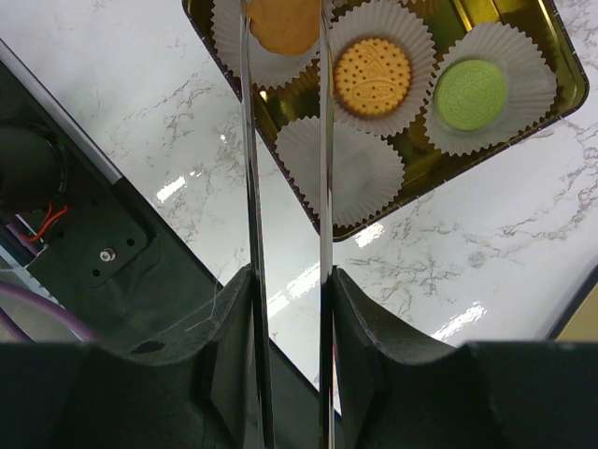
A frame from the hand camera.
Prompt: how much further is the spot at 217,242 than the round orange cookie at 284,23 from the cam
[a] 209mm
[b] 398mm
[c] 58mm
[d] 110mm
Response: d

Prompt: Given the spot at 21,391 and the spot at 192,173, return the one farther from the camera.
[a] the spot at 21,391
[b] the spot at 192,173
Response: b

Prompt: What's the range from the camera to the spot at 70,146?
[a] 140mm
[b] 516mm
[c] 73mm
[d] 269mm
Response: d

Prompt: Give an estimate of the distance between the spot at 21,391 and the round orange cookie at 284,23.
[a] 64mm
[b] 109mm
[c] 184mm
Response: c

